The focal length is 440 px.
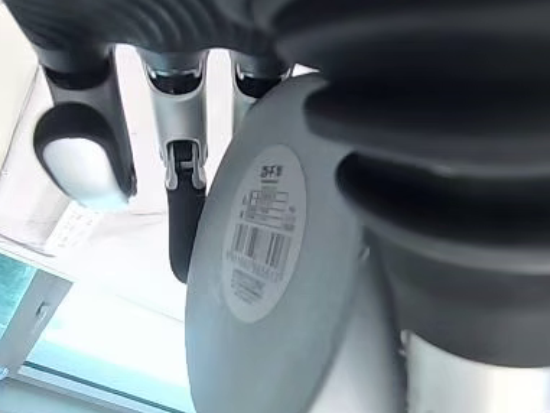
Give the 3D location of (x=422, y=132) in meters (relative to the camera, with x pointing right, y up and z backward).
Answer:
(0.019, 0.010, -0.057)

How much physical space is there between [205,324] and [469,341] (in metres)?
0.068

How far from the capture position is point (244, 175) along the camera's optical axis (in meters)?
0.110

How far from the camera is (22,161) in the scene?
79.9cm

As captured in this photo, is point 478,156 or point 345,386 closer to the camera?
point 478,156

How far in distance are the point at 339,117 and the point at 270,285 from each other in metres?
0.041

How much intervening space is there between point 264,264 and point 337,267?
0.074 feet

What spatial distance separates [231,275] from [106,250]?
3.043 ft

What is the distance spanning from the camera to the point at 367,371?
7.7 cm

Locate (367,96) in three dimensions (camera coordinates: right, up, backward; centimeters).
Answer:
(1.3, 1.6, -6.3)

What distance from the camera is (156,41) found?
9.2 centimetres

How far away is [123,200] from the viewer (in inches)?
4.73

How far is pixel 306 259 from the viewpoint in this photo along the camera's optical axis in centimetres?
8.6

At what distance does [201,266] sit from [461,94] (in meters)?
0.084

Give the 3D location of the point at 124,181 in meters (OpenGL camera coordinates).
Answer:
(-0.040, 0.007, -0.115)

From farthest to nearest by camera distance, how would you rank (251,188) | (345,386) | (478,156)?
(251,188), (345,386), (478,156)

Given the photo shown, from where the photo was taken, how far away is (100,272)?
39.63 inches

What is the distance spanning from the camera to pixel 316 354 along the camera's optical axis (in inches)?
3.04

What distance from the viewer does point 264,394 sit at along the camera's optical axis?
86 mm

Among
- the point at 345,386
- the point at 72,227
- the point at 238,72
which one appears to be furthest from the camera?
the point at 72,227

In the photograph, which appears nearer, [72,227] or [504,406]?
[504,406]

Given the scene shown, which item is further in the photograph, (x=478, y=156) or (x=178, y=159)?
(x=178, y=159)

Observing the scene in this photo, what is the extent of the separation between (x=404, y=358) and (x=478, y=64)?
5.1 centimetres
